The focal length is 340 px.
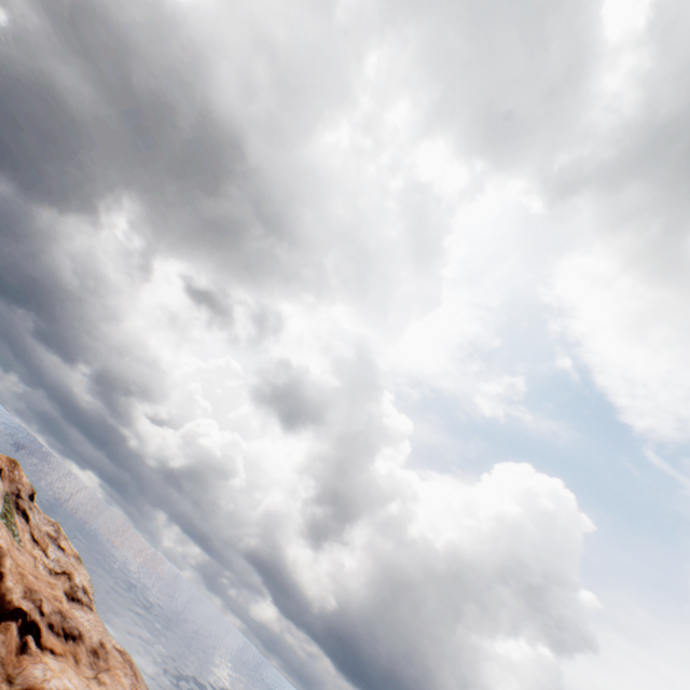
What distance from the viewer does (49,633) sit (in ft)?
103

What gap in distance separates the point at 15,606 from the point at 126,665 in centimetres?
1632

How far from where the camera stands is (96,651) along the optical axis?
35.4 meters

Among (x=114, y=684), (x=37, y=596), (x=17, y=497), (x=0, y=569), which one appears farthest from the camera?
(x=17, y=497)

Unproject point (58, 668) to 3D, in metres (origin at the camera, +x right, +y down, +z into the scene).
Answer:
(-25.03, 28.33, 30.17)

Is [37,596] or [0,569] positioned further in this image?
[37,596]

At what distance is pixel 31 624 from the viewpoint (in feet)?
98.6

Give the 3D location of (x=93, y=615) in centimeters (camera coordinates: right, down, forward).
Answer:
(-3176, 3408, 4353)

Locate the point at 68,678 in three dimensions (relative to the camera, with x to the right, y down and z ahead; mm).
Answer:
(-24022, 28985, 29969)

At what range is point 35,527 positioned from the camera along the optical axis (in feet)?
141

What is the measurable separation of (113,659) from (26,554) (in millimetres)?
14847

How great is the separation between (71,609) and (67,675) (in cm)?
761

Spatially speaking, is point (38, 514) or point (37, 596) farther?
point (38, 514)

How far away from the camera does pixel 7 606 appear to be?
28.9 m

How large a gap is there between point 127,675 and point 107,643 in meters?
4.16

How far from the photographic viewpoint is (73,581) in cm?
4328

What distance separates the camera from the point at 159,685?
7750 cm

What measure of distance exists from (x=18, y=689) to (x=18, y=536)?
17.9 m

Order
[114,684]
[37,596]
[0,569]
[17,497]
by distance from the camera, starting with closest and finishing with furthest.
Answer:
[0,569] → [37,596] → [114,684] → [17,497]

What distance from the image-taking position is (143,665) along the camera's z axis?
261 feet

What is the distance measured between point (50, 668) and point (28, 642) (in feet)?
9.58

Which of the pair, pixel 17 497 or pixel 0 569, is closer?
pixel 0 569

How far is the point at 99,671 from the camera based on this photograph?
34.5 m
